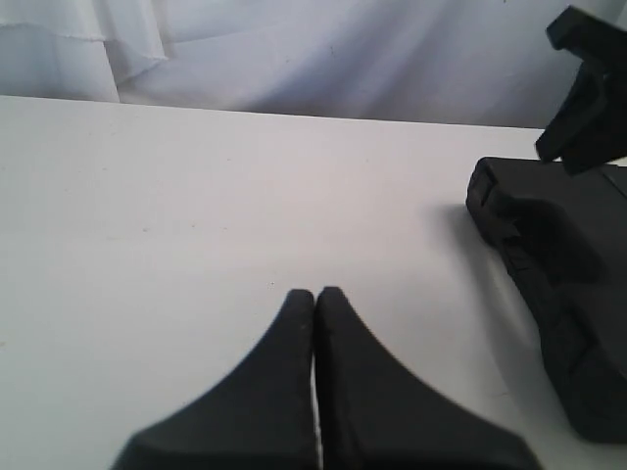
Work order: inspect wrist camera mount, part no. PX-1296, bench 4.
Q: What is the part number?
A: The part number is PX-1296.
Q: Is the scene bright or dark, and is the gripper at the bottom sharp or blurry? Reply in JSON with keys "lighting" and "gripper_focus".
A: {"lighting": "bright", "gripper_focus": "blurry"}
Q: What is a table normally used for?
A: A table is normally used to hold things on a flat, raised surface.
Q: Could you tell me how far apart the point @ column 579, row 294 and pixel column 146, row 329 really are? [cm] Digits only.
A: 29.3
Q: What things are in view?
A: A white tabletop, a pale curtain-like backdrop, a black object on the right, another dark part above it, and dark gripper fingers at the bottom are in view.
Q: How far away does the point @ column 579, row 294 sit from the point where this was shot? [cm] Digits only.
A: 31.1
